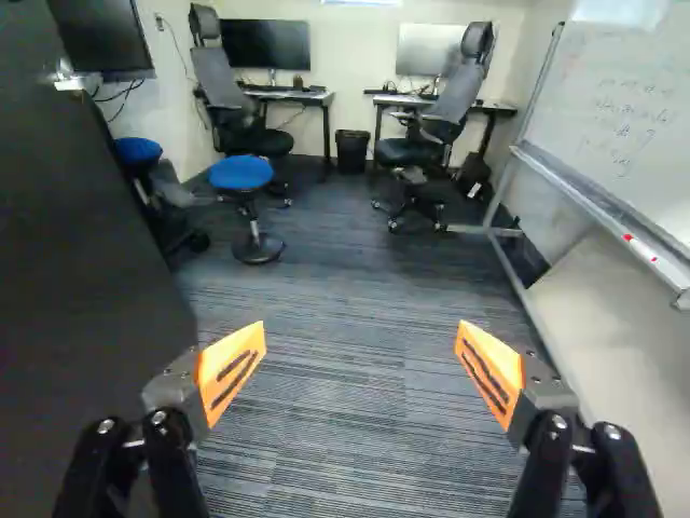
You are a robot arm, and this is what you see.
Q1. Does the camera see the surface at (112,43) at a greater distance than the door at pixel (76,291)? Reply YES or NO.
A1. YES

Q2. Does the camera see the surface at (642,175) at a greater distance than the surface at (419,318)? Reply YES or NO.
A2. NO

Q3. Does the camera see the surface at (624,416) at a greater distance than the surface at (595,342)? Reply YES or NO.
A3. NO

Q4. How far away does the surface at (189,295) sit from the point where this was shot? Give it in cm. Round it.
A4. 140

